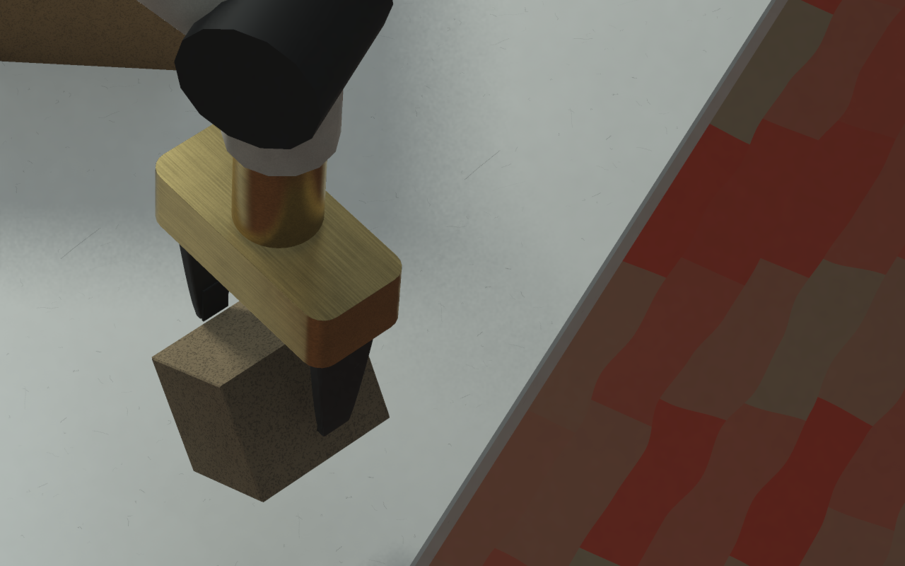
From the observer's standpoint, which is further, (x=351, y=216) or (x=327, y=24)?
(x=351, y=216)

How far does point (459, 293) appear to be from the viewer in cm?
225.9

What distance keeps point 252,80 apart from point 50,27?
1.681 ft

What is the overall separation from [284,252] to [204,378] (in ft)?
0.35

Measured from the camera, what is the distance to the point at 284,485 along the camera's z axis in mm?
2047

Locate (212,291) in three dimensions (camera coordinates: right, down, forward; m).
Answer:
(-0.124, 0.004, 2.058)

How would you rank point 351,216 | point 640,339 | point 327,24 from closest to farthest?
point 327,24
point 351,216
point 640,339

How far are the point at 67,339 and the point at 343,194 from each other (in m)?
0.19

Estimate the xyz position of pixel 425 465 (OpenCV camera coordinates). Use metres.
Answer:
(-0.014, 0.099, 2.181)

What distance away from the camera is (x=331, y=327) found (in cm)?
192.8

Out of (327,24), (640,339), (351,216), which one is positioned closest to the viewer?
(327,24)

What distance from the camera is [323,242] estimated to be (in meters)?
1.95

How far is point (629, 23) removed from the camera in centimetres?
240.1

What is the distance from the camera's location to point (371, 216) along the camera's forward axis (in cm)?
228.9

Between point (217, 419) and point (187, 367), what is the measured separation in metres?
0.03

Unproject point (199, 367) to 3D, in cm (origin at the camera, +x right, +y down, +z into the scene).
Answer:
(-12.9, 4.3, 203.2)

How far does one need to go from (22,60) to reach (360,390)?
389 mm

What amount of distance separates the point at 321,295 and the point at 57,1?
1.432ft

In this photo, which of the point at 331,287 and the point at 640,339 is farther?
the point at 640,339

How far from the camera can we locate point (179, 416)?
6.780 ft

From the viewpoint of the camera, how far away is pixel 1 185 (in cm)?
228.0

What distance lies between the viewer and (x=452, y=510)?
7.118 feet

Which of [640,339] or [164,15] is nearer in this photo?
[164,15]
